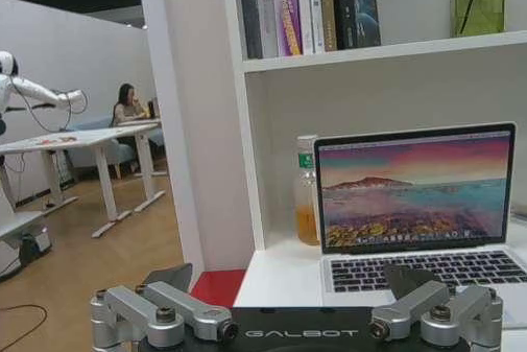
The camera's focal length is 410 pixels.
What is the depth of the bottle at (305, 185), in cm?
77.4
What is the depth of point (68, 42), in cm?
509.9
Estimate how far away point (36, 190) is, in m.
4.503
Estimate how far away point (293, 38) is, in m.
0.738
